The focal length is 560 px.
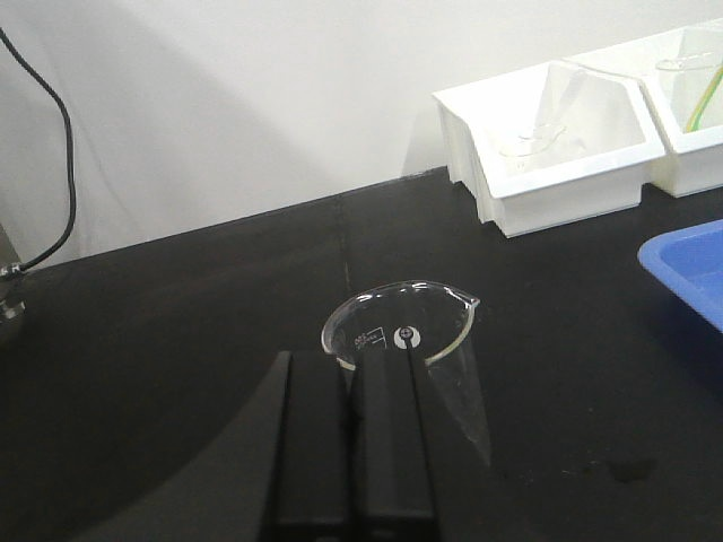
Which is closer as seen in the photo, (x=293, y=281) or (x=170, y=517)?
(x=170, y=517)

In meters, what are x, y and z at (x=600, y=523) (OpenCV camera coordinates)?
(0.117, 0.130, 0.269)

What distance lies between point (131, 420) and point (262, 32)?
0.497 m

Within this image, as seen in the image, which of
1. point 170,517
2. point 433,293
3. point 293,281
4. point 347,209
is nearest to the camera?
point 170,517

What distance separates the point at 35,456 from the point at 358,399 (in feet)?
1.383

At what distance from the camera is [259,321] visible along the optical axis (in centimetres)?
51.7

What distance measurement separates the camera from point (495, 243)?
540 mm

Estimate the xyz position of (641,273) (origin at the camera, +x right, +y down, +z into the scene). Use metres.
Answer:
(0.224, 0.019, 0.441)

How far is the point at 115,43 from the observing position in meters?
0.708

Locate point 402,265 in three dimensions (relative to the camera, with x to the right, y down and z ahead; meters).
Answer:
(0.048, 0.016, 0.543)

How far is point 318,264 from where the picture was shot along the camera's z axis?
0.592 m

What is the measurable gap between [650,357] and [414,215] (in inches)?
13.09

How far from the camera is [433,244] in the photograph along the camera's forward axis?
56.8cm

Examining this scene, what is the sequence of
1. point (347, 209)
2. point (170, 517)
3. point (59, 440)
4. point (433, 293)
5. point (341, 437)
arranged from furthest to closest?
point (347, 209) > point (59, 440) > point (433, 293) > point (341, 437) > point (170, 517)

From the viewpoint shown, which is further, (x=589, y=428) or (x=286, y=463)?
(x=589, y=428)

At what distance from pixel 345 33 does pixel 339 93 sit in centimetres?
7.4

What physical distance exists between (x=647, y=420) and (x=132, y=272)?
23.21 inches

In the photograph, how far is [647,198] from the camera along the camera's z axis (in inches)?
21.58

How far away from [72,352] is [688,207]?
598 mm

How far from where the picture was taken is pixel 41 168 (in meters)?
0.762

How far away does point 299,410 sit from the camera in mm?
94

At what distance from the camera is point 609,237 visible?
1.644 ft

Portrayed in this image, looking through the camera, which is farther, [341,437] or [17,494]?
[17,494]
